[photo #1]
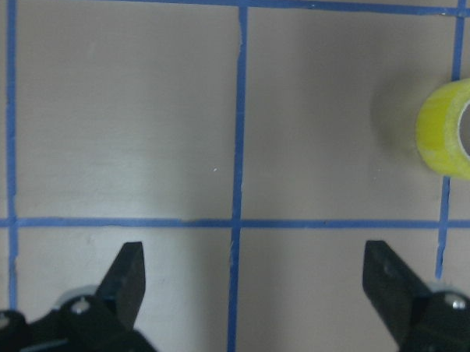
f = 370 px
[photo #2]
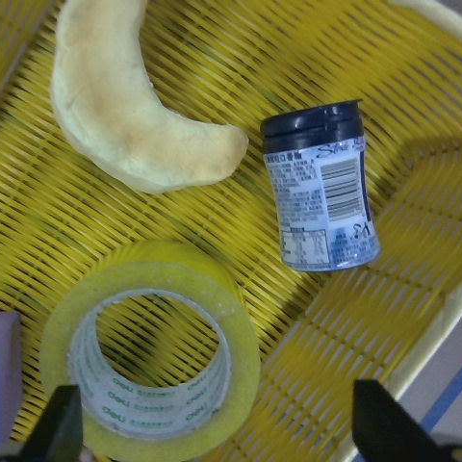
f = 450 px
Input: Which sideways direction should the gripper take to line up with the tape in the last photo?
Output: left
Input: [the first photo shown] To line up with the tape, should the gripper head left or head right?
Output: right
